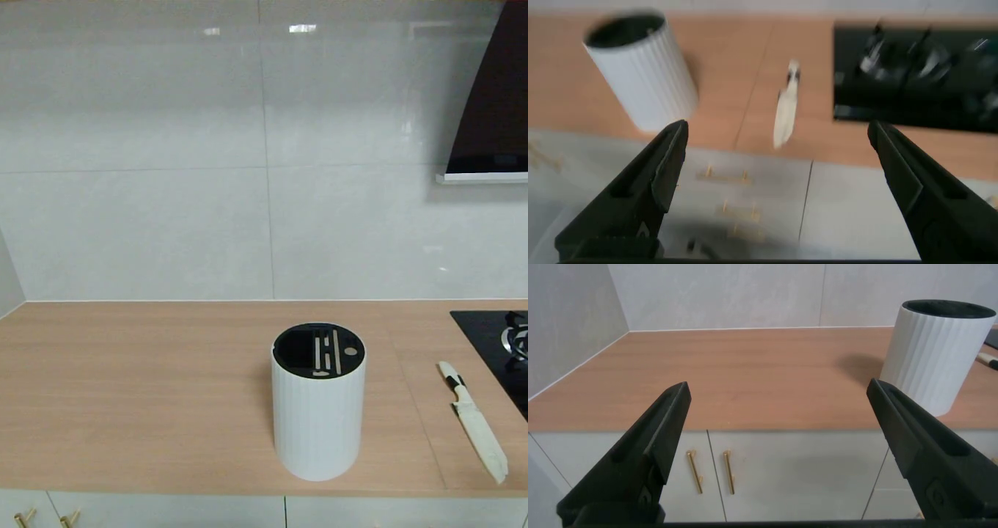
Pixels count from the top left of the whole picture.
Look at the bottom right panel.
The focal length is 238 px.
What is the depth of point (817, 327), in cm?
94.9
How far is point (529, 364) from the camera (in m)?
0.562
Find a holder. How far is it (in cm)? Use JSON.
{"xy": [939, 352], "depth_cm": 40.5}
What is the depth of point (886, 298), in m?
0.887
